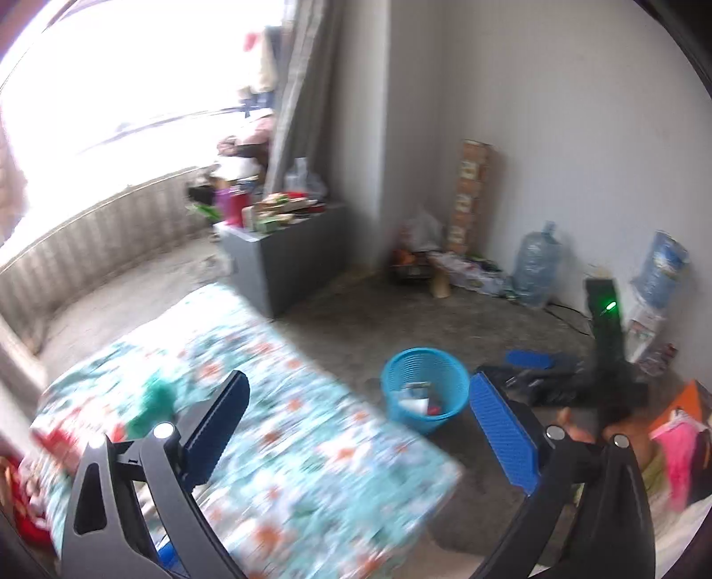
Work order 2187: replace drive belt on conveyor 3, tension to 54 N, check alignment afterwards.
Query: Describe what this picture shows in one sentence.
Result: A wide-angle view of a room with a floral-patterned sheet spread out at the left, a cluttered grey box by a bright window, a basin on the floor, large water bottles near the wall, and dark gripper parts with blue pads in the foreground.
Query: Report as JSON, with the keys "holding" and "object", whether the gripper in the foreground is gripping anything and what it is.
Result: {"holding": false, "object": null}
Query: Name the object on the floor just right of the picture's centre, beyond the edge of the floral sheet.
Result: A blue plastic basin
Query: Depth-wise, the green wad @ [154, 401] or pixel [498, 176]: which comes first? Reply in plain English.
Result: Looking at the green wad @ [154, 401] and pixel [498, 176], the camera sits closer to the green wad @ [154, 401].
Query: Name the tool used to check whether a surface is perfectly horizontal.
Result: A spirit level
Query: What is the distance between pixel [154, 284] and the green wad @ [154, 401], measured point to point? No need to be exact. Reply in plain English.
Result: A string stretched from pixel [154, 284] to the green wad @ [154, 401] would measure 1.6 metres.
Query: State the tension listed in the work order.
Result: 54 N
